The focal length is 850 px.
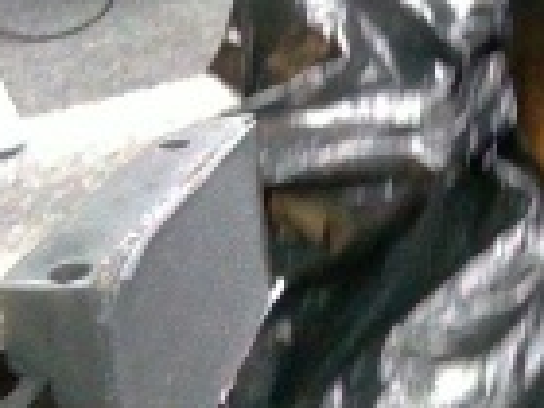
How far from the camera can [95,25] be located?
182.2 centimetres

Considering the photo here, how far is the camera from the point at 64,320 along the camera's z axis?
7.3 cm

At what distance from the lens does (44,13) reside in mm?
1861

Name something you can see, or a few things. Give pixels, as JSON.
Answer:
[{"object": "bag", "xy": [538, 297]}]

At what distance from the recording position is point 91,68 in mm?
1701

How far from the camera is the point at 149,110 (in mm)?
1595

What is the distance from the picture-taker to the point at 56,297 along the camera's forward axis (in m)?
0.073
